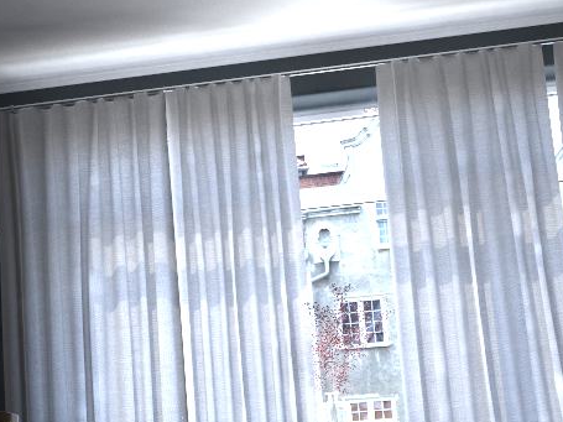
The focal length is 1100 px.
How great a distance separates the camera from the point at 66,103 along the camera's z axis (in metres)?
5.90

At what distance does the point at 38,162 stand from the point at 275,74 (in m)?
1.34

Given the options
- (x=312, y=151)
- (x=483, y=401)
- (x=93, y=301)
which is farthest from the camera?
(x=312, y=151)

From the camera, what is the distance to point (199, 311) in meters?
5.53

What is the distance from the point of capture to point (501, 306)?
212 inches

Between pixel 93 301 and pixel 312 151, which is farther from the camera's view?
pixel 312 151

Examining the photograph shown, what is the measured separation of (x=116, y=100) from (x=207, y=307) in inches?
48.4

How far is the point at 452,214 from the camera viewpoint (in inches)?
218

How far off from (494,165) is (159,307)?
6.02ft

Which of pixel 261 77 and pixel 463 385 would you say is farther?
pixel 261 77

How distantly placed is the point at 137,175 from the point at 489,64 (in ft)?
6.22

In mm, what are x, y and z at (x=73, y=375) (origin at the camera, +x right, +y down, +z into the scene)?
(-1067, 842, 5547)

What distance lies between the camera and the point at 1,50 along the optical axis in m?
5.73

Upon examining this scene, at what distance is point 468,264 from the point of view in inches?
213

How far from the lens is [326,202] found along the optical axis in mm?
5995

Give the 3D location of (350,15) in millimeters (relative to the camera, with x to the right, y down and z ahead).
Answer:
(349, -987, 5706)

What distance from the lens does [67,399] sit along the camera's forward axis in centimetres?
551

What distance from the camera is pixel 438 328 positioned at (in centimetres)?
540

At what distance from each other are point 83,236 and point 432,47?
2.10 metres

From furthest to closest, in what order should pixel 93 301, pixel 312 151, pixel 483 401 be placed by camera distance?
pixel 312 151
pixel 93 301
pixel 483 401

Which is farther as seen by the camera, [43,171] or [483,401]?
[43,171]

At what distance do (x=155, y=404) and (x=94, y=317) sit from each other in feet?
1.89

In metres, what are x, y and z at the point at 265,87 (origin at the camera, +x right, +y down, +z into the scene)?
(-0.09, -0.64, 5.81)
